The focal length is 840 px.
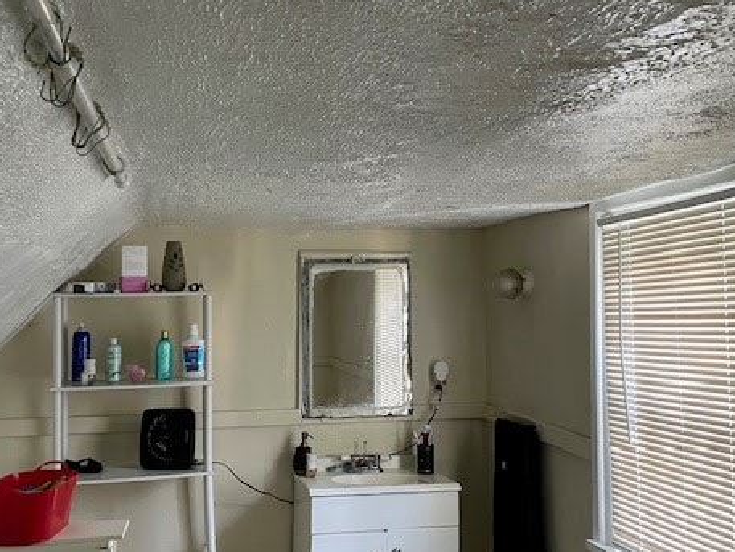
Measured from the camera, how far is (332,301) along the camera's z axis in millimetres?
4038

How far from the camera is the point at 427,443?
13.2 feet

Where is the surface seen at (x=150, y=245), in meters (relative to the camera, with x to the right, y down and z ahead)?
(-0.98, -0.14, 3.78)

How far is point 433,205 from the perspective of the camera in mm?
3100

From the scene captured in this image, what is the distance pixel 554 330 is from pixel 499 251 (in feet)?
2.23

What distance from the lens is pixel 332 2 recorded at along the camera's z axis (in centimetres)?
98

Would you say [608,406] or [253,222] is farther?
[253,222]

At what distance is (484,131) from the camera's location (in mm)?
1757

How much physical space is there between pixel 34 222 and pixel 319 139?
622 mm

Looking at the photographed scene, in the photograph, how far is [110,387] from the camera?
3331 mm

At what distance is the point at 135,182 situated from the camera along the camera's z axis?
7.45 ft

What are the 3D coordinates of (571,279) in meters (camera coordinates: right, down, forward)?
(0.80, 0.01, 3.31)

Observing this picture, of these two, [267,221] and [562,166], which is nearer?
[562,166]

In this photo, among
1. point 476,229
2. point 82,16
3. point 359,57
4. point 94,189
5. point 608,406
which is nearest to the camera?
point 82,16

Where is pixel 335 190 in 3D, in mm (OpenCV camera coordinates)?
(-99, -263, 2592)

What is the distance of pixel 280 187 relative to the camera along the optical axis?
251 cm

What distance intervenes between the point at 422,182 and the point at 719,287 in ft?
2.96

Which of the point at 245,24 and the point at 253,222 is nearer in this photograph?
the point at 245,24

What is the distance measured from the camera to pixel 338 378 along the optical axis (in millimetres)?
4045

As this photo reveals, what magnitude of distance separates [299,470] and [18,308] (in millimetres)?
1580

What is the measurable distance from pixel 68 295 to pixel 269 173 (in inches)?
58.4

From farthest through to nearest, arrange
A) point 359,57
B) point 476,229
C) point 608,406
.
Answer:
point 476,229 → point 608,406 → point 359,57

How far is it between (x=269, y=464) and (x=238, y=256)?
97 cm
